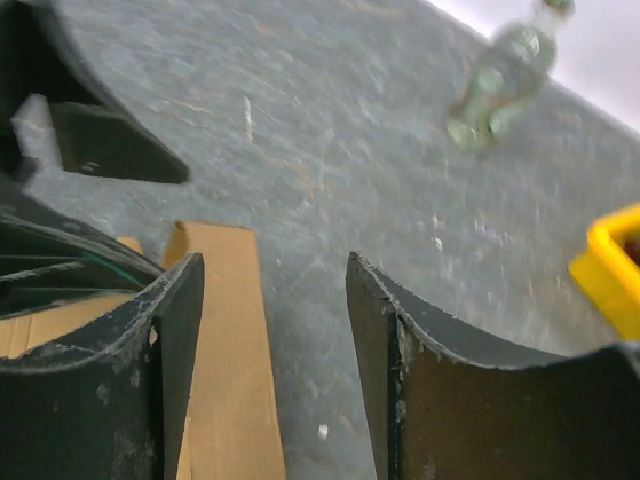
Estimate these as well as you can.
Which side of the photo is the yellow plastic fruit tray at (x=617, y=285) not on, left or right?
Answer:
left
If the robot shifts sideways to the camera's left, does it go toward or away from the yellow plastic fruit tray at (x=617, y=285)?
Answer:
away from
